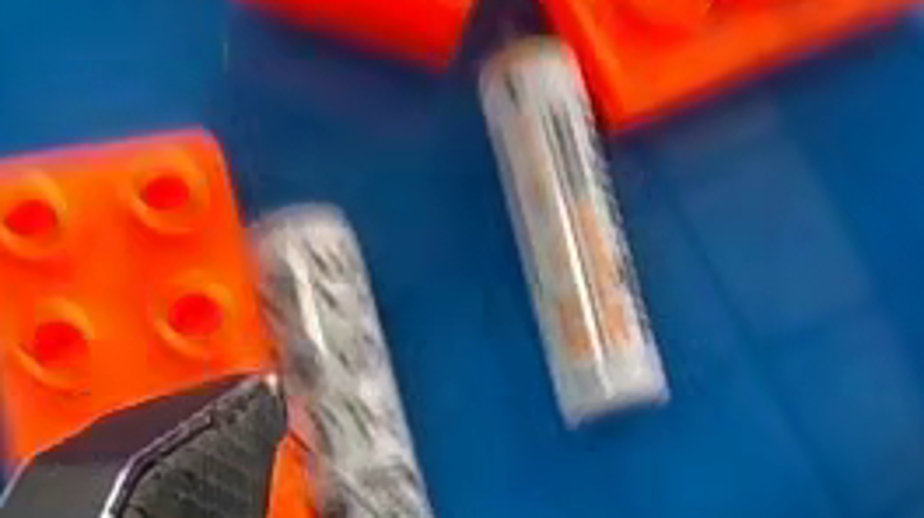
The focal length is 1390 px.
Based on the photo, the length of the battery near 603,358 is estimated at forty-seven millimetres.
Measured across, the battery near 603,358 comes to twelve millimetres.
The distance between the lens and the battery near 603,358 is one hundred sixty-three millimetres.
